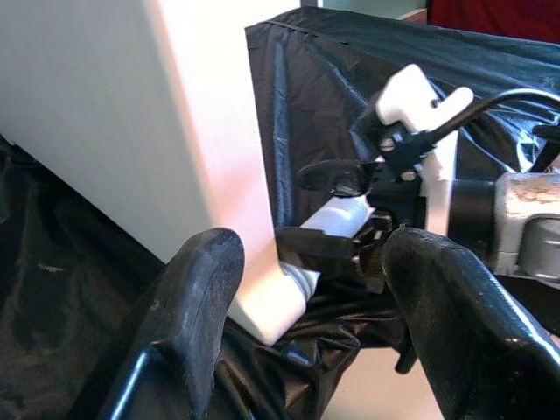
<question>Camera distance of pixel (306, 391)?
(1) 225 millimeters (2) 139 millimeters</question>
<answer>1</answer>
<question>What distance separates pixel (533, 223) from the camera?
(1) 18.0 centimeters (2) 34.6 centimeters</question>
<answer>1</answer>
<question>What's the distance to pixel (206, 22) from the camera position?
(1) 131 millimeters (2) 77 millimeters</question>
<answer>1</answer>
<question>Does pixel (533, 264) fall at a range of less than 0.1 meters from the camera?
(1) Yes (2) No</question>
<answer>2</answer>
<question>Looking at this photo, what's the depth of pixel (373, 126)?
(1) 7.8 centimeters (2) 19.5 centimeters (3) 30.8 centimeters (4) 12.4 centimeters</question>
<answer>2</answer>
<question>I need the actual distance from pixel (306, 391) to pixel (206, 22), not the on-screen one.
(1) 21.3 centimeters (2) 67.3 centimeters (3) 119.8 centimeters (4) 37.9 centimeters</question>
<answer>1</answer>
